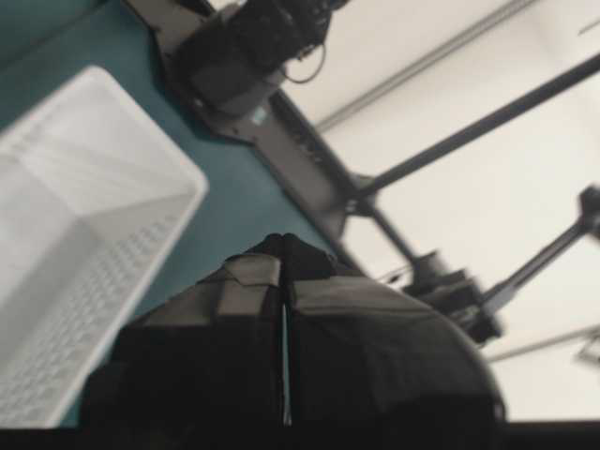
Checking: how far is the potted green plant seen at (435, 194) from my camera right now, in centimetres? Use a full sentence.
I'd need a view that shows the potted green plant, and this one doesn't.
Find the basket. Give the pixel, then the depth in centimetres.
(75, 216), 56.7 centimeters
